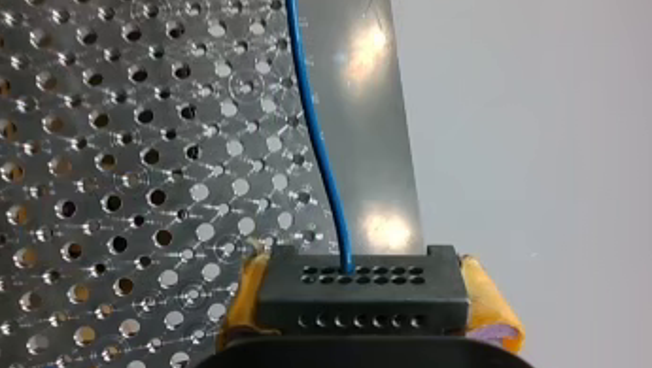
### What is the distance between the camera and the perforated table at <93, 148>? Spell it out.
Twenty-seven centimetres

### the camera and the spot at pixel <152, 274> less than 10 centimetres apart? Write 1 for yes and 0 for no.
0

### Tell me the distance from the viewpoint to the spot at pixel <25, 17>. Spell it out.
Twenty-seven centimetres

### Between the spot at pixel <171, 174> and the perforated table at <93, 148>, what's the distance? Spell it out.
Four centimetres

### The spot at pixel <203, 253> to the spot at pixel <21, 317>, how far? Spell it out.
Eight centimetres

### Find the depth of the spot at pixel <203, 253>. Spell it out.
Twenty-eight centimetres

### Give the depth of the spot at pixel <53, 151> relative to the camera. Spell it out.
Twenty-seven centimetres

